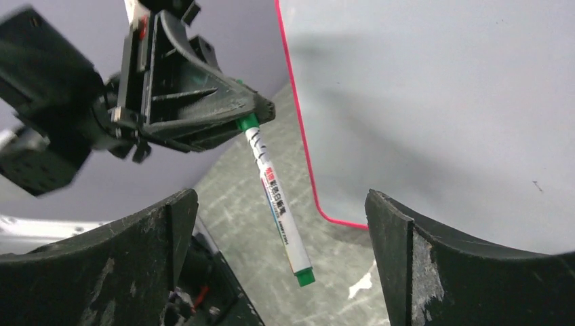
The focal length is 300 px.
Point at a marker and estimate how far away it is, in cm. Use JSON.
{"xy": [285, 227], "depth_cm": 16.1}
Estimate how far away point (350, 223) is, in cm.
37.0
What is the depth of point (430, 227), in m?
0.095
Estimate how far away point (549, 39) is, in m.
0.181
